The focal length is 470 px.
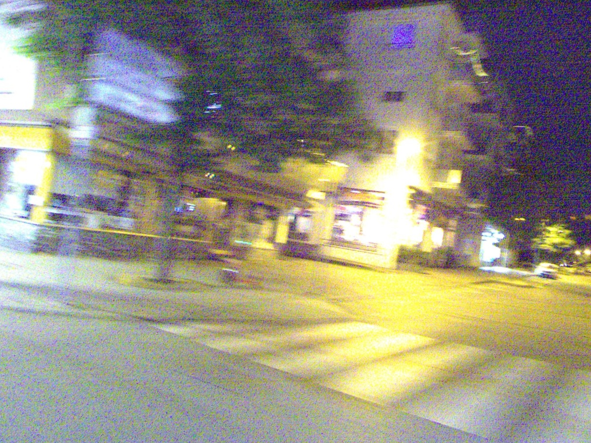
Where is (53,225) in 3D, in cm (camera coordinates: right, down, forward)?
(-612, 12, 1308)

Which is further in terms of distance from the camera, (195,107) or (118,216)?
(118,216)

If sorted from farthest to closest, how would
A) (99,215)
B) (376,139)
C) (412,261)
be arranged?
(412,261)
(99,215)
(376,139)

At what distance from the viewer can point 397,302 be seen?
13354 mm

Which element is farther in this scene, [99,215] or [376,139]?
[99,215]

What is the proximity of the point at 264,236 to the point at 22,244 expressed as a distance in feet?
30.0

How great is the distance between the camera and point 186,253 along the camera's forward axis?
16.8 meters

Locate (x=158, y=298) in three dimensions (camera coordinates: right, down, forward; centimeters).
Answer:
(-242, 134, 887)

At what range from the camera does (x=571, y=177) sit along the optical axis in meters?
27.1

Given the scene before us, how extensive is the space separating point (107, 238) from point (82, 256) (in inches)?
33.7

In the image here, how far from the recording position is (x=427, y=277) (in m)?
22.7

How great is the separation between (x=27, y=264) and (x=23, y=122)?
438 cm

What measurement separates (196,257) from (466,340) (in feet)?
35.9

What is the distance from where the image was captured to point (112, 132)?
513 inches

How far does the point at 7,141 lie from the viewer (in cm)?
1386

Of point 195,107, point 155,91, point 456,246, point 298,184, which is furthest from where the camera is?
point 456,246

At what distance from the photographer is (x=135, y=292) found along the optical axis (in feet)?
30.2

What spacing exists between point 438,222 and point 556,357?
24.3m

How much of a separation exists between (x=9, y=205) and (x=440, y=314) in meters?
12.5

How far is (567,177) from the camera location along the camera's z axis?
27.3m

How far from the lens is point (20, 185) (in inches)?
532

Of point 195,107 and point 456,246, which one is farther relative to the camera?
point 456,246

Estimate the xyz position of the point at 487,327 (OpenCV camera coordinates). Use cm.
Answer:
(436, 231, 1015)
